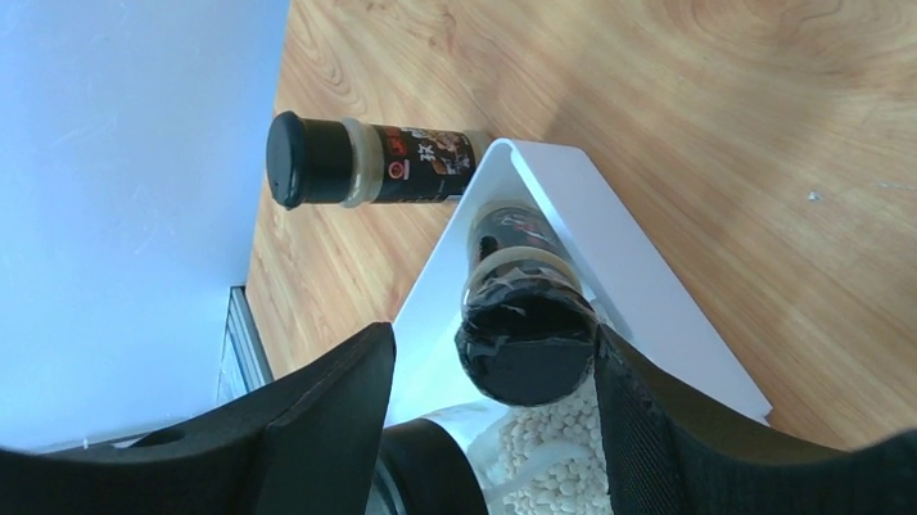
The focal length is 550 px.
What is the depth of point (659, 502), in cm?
7.4
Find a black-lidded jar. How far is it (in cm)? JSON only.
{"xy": [347, 162], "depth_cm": 23.5}
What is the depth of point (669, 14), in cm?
20.2
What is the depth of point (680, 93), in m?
0.201
